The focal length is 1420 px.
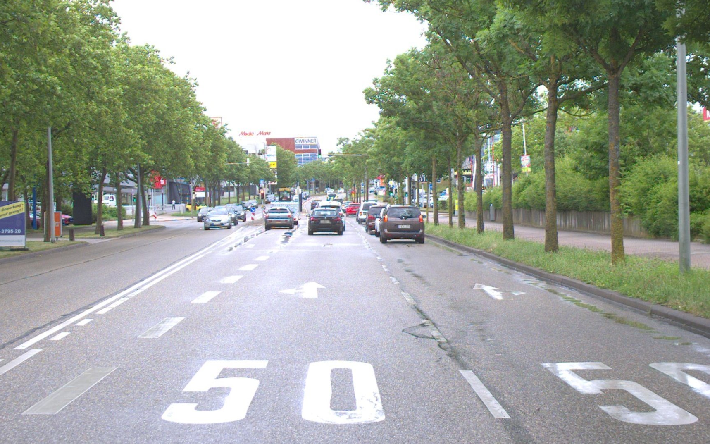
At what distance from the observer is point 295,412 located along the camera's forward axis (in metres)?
10.4

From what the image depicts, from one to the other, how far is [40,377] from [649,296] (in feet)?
38.9

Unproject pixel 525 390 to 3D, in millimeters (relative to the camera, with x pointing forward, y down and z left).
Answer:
(11879, 1405, -1430)

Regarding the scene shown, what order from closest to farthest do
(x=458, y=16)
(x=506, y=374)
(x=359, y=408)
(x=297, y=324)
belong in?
(x=359, y=408) → (x=506, y=374) → (x=297, y=324) → (x=458, y=16)

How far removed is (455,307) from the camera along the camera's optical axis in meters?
21.3

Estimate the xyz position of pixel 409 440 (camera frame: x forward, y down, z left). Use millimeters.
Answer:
(9206, 1413, -356)

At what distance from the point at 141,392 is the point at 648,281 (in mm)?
12959

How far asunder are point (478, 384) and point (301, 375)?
62.5 inches

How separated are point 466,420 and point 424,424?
0.46m

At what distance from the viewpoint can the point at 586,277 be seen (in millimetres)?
27240

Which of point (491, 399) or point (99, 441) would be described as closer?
point (99, 441)

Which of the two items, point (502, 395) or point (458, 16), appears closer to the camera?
point (502, 395)

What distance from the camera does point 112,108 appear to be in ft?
201

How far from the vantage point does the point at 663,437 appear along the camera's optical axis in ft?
31.2

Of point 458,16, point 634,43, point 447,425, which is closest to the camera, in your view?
point 447,425

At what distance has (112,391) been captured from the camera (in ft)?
37.4

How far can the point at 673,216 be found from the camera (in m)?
47.5

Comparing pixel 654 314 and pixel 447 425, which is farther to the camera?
pixel 654 314

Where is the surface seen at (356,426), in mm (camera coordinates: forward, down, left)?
(9772, 1398, -11)

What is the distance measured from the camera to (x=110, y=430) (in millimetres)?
9569

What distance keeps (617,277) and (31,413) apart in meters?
16.0

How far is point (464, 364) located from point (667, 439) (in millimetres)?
4384

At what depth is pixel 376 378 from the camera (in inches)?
490
